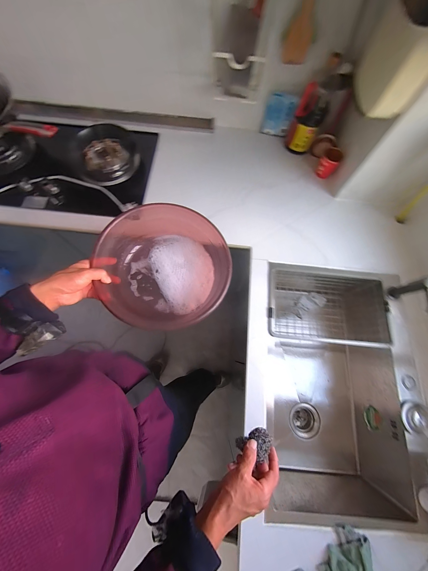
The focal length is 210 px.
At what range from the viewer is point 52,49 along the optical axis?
0.726m

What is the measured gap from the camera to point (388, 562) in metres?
0.487

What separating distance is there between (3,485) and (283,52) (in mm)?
1111

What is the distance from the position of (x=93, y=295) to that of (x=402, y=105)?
0.878 meters

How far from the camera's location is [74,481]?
0.695 ft

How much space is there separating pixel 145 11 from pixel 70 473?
1.201 m

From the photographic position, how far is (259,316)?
648mm

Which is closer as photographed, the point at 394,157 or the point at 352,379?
the point at 394,157

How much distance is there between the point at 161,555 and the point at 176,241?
2.018 ft

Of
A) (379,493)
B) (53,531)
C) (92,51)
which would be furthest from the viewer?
(92,51)

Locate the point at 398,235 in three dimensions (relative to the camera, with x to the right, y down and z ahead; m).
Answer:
(0.720, -0.196, 0.820)

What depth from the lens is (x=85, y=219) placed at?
756mm

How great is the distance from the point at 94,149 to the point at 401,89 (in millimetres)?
945

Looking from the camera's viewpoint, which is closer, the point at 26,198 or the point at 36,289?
the point at 36,289

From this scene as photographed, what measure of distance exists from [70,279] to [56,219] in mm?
492

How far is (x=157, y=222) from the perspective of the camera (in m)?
0.579

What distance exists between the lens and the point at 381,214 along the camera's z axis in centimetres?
82.2

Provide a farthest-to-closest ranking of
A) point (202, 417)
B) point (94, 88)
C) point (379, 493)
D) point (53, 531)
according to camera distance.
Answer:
point (202, 417), point (94, 88), point (379, 493), point (53, 531)

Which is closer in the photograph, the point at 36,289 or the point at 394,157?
the point at 36,289

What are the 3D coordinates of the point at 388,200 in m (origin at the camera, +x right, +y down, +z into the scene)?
(0.645, -0.312, 0.778)

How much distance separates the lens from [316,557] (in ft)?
1.564

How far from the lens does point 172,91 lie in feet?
2.696

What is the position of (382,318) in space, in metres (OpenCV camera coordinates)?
(0.585, 0.113, 0.732)
